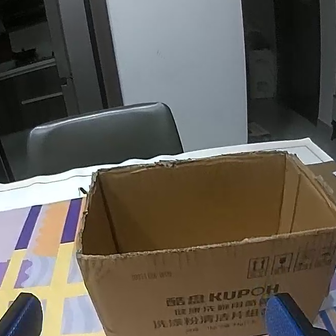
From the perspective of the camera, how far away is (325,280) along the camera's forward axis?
264 millimetres

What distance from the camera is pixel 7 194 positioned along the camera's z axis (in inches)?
26.69

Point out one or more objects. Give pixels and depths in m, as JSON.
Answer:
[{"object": "open cardboard box", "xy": [209, 253], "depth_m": 0.234}]

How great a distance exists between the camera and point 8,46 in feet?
10.739

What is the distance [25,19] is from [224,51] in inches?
111.83

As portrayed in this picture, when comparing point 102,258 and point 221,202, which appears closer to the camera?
point 102,258

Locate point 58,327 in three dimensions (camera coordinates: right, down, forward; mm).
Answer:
(-137, 197, 340)

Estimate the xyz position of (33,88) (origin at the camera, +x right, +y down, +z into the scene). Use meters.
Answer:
(-1.474, -0.932, 3.220)

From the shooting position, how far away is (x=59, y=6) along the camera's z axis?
1.388 meters

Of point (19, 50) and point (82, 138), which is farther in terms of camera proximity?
point (19, 50)

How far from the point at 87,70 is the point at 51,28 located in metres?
0.338

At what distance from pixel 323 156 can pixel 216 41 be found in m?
0.901

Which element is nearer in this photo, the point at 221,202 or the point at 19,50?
the point at 221,202

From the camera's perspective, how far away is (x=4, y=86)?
124.13 inches

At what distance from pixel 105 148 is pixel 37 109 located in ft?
9.645

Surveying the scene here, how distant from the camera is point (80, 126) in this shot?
0.753 metres

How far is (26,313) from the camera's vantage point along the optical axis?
9.2 centimetres

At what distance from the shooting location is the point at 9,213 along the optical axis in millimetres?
598
